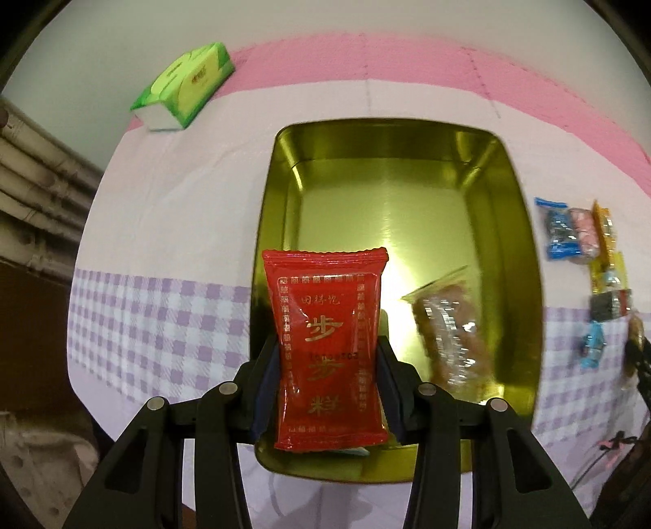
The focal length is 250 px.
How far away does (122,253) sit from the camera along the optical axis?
0.22 m

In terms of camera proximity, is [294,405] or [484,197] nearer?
[294,405]

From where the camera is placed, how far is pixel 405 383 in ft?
0.27

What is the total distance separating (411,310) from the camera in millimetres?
169

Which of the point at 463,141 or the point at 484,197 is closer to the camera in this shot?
the point at 463,141

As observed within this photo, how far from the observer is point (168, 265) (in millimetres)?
205

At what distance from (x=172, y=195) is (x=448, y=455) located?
0.29m

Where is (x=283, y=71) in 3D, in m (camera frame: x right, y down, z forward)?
(-0.055, -0.269, 0.245)

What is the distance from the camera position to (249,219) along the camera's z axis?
20.2 cm

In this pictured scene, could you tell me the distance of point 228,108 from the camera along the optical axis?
9.57 inches

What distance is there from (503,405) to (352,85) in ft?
1.01

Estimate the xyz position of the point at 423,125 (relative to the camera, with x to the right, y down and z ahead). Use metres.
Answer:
(0.072, -0.110, 0.149)

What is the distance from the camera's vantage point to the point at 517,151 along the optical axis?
180mm

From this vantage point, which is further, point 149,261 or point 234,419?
point 149,261

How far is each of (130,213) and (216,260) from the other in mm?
164

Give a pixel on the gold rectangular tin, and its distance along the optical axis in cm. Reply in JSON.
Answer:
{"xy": [525, 285], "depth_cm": 13.2}

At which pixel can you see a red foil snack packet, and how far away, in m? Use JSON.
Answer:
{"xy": [326, 350], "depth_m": 0.109}

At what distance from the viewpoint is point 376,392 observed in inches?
4.26

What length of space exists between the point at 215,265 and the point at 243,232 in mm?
36
